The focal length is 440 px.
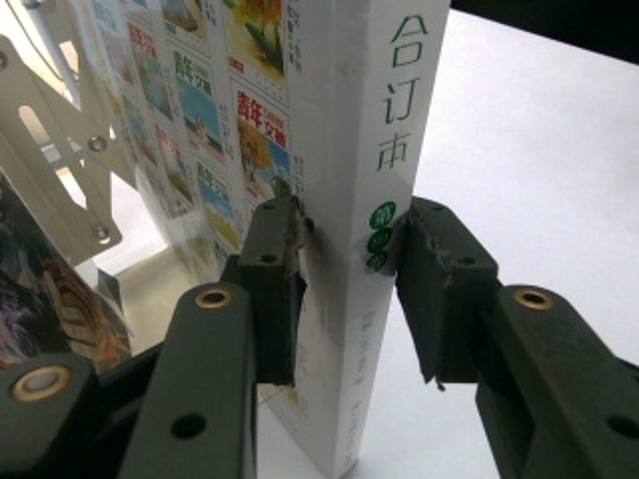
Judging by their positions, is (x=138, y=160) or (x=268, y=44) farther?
(x=138, y=160)

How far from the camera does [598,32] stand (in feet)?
3.397

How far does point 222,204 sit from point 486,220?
208 mm

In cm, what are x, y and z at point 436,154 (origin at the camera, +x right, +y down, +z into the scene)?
(9.7, -7.0, 35.9)

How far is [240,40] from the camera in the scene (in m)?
0.096

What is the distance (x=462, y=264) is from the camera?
0.079 metres

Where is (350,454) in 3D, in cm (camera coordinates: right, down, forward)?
(1.3, 9.2, 18.5)

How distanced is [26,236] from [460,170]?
11.50 inches

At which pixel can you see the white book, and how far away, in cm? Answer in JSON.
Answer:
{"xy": [368, 150], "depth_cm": 8.0}

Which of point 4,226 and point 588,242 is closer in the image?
point 4,226

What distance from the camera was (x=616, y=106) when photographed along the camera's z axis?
1.290 ft

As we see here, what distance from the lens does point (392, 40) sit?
2.73 inches

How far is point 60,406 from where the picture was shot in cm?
5.3

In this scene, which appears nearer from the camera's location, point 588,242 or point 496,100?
point 588,242

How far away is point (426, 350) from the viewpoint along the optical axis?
0.291 ft

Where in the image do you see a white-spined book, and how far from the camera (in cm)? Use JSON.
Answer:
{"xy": [368, 200], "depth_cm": 8.7}

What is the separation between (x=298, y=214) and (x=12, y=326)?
13.3 cm

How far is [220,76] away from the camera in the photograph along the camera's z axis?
112mm
